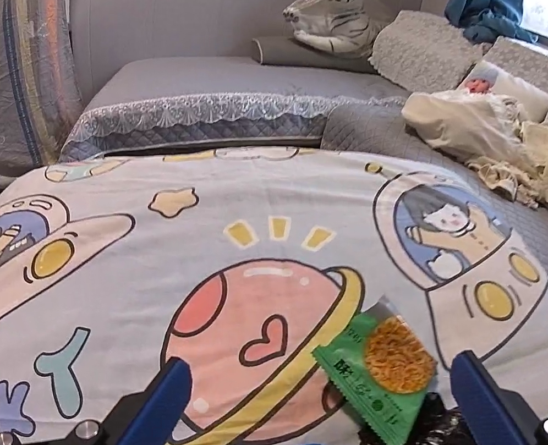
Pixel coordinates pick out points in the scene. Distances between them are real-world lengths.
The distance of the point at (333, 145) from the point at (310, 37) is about 972mm.
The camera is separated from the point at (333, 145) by 1182mm.
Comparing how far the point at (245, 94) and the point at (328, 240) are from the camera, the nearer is the point at (328, 240).
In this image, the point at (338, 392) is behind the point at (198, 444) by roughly 34mm.
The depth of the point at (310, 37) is 1737mm.
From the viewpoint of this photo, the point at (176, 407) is 93mm away.
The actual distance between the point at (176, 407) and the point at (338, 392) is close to 140mm.
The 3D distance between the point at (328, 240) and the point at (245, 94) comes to 1014mm.
